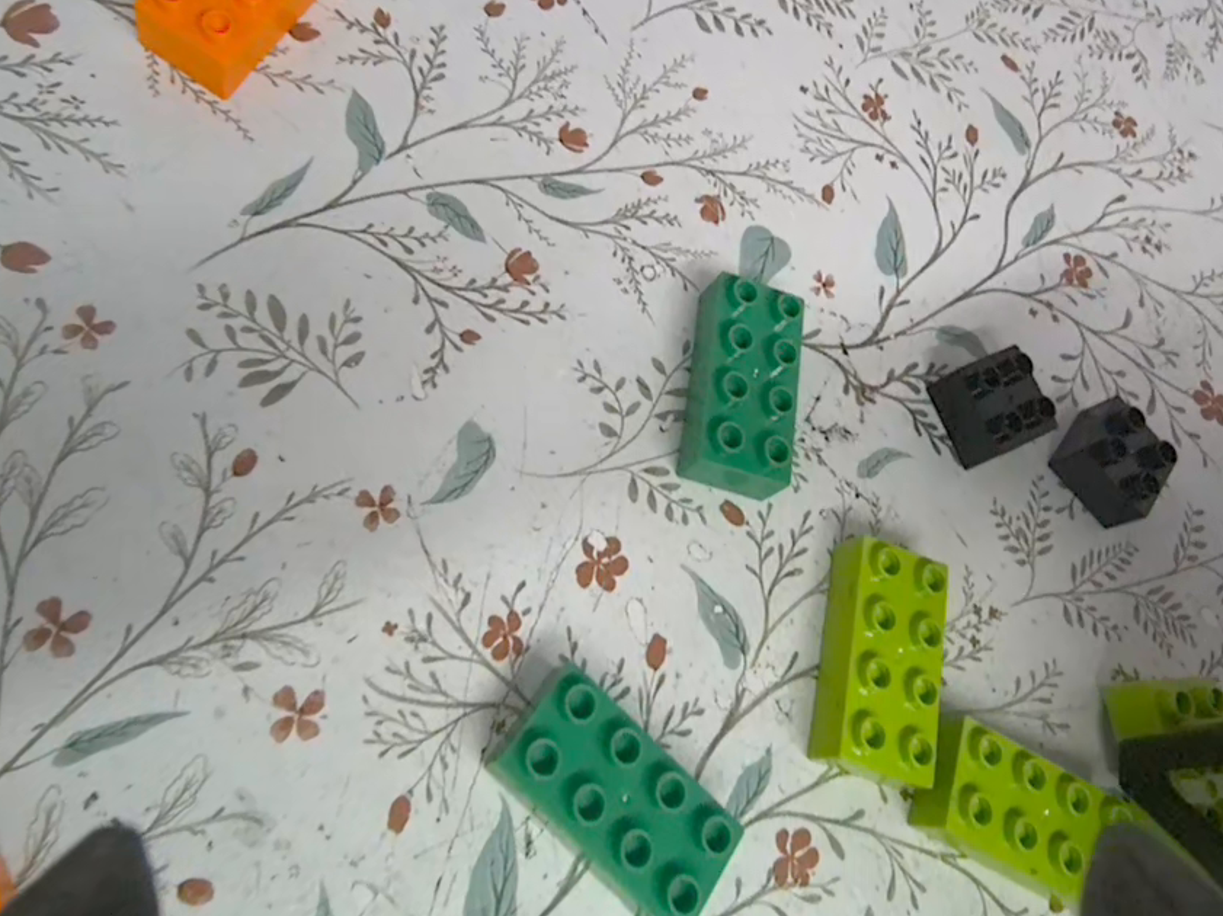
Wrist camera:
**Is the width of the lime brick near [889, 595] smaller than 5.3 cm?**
Yes

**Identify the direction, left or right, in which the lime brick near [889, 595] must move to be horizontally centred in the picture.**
Left

